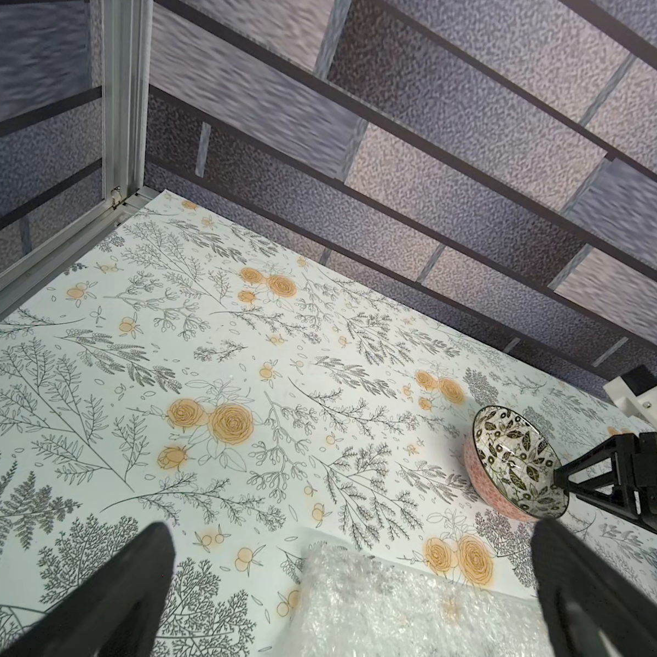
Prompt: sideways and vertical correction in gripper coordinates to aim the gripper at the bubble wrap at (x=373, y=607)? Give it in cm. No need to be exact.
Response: 2 cm right / 22 cm down

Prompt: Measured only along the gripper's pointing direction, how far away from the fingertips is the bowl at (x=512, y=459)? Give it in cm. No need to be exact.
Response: 24 cm

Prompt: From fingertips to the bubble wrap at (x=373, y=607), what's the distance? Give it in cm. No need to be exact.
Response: 24 cm

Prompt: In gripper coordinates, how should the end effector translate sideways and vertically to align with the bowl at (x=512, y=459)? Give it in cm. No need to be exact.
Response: 18 cm right / 22 cm down

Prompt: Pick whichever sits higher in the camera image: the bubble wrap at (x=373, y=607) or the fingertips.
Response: the fingertips

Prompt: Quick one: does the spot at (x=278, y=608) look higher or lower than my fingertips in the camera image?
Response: lower

